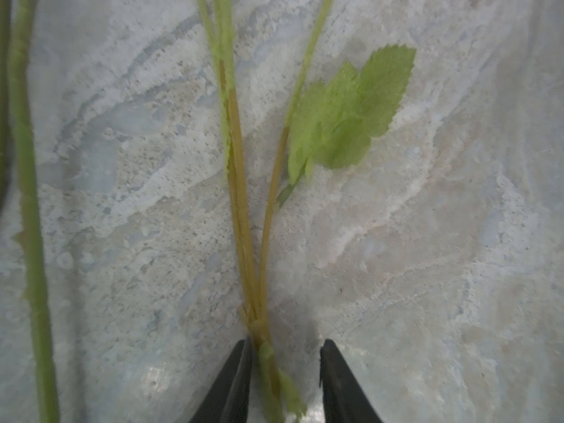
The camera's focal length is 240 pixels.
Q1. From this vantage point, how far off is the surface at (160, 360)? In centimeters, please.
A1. Close to 9.4 centimeters.

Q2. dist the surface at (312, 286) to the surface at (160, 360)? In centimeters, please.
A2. ~6.7 centimeters

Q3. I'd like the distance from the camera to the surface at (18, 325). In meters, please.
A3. Approximately 0.088 meters.

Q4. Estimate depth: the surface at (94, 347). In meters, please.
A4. 0.091 meters from the camera.

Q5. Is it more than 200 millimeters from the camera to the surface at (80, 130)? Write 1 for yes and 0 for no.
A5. 0

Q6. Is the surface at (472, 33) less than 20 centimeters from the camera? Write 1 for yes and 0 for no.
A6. 1

